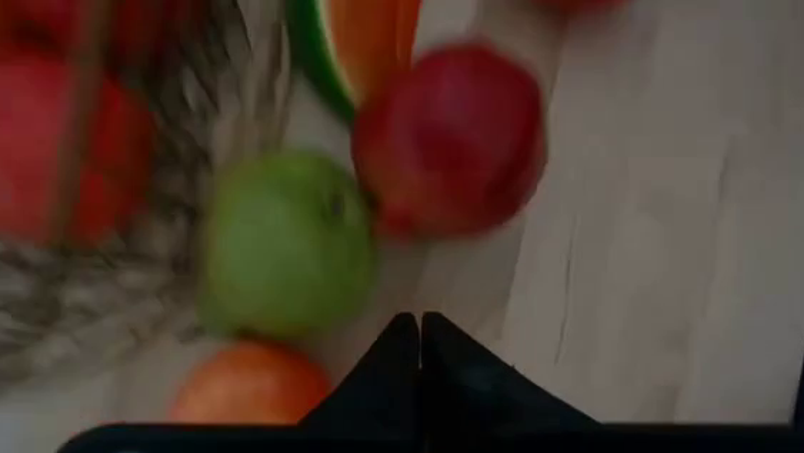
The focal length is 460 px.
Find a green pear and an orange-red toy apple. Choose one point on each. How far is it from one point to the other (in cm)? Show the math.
Green pear: pixel (289, 259), depth ≈ 17.0 cm
Orange-red toy apple: pixel (449, 142), depth ≈ 17.4 cm
Offset in the image plane ≈ 7.4 cm
Depth offset = 17.4 − 17.0 = 0.4 cm
Straight-line distance = √(offset in the image plane² + depth offset²) = √(7.4² + 0.4²) = 7.4 cm
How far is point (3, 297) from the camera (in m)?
0.23
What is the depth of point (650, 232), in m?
0.24
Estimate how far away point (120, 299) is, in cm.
22.6
